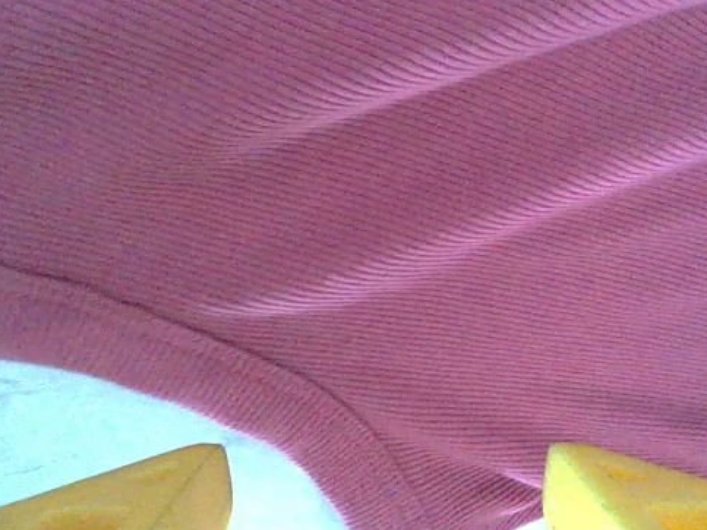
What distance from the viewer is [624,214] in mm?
132

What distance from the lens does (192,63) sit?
0.329ft

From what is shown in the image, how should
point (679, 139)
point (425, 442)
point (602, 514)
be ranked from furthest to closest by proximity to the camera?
1. point (425, 442)
2. point (679, 139)
3. point (602, 514)

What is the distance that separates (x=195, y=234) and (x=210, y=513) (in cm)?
5.3

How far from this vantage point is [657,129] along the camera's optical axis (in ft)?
0.40

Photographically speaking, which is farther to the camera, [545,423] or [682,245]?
[545,423]

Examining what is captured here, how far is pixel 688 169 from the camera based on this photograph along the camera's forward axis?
12.8 centimetres

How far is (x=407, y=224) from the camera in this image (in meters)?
0.12

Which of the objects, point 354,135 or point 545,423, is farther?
point 545,423

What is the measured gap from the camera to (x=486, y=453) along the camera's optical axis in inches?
6.38

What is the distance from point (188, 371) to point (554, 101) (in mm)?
98

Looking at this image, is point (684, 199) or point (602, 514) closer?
point (602, 514)

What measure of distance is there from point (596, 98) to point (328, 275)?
68mm

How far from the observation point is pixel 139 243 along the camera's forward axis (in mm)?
115

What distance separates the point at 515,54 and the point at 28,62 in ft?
0.28

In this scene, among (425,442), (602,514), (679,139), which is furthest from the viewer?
(425,442)

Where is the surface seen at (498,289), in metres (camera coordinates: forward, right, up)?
(0.135, 0.034, -0.006)

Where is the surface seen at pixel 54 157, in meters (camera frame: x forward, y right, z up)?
(0.104, -0.053, 0.019)

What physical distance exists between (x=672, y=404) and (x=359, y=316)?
4.15 inches

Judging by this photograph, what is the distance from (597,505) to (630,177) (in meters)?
0.08

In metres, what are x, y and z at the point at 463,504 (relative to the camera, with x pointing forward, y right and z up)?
(0.171, 0.033, -0.072)

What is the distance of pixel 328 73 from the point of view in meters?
0.10

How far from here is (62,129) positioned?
0.10 m
